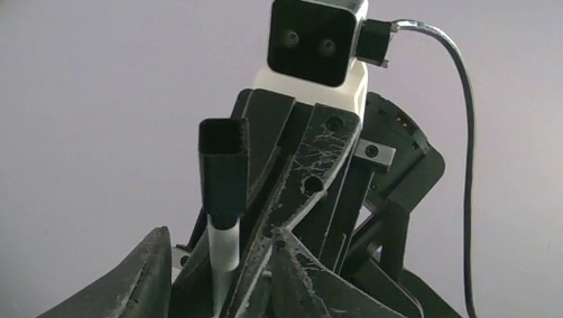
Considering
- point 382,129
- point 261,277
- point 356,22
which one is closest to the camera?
point 261,277

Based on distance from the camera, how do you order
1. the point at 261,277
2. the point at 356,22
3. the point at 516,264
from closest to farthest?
the point at 261,277 → the point at 356,22 → the point at 516,264

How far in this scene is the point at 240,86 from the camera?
27.19 inches

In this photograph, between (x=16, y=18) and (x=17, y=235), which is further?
(x=16, y=18)

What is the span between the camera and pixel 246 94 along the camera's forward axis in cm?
22.9

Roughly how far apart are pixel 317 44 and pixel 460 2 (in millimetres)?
535

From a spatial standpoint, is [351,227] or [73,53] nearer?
[351,227]

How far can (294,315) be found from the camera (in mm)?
99

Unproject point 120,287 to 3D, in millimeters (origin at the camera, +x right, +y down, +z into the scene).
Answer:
(-33, 26, 95)

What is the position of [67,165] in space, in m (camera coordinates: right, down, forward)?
(-0.318, 0.009, 0.685)

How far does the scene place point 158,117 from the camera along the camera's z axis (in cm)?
69.0

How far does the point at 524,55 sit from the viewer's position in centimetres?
68.1

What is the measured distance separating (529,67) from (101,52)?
597 millimetres

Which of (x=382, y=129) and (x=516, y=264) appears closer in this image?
(x=382, y=129)

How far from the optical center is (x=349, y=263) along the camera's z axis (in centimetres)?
29.0

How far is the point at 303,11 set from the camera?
22.7 centimetres

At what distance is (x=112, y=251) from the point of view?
2.185ft

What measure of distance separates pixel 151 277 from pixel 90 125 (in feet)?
2.115

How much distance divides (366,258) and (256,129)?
0.124m

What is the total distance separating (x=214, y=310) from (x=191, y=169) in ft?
1.766

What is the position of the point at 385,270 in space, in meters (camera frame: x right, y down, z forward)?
(0.061, 0.066, 0.291)

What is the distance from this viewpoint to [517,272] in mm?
642

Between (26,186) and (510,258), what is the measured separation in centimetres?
68.0
